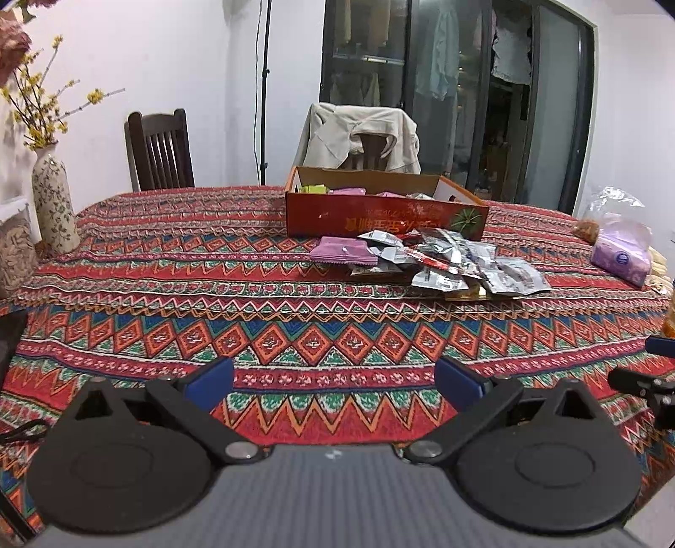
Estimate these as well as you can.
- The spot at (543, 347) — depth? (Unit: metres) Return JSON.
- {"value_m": 0.270}
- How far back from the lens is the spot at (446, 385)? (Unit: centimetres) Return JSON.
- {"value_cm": 11.9}
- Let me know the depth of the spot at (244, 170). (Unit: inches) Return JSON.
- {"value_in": 74.9}
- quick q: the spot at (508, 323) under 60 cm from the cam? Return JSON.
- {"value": true}
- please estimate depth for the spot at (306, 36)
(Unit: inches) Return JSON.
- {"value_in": 58.9}
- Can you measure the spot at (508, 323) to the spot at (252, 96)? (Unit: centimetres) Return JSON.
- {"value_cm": 194.1}
